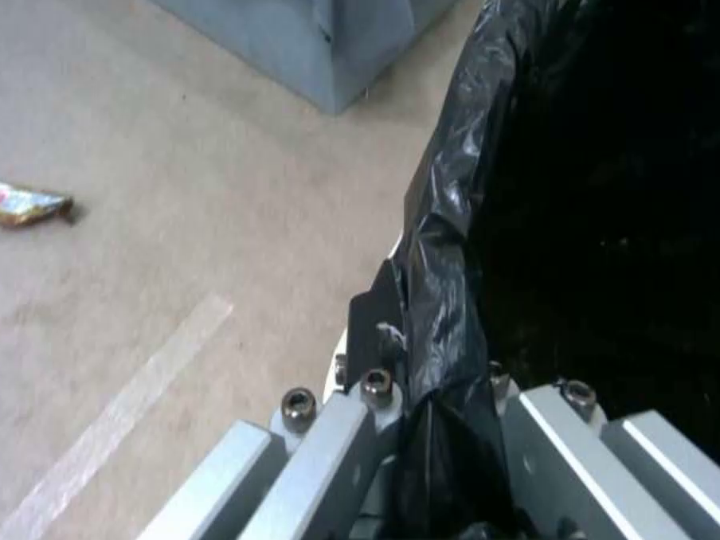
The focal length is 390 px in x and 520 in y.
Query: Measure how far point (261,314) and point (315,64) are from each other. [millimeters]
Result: 354
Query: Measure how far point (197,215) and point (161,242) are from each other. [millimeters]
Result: 63
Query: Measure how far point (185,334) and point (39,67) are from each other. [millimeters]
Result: 666
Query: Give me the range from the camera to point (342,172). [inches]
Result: 26.3
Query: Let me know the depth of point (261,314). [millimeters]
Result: 539
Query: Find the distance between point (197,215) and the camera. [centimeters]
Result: 62.8
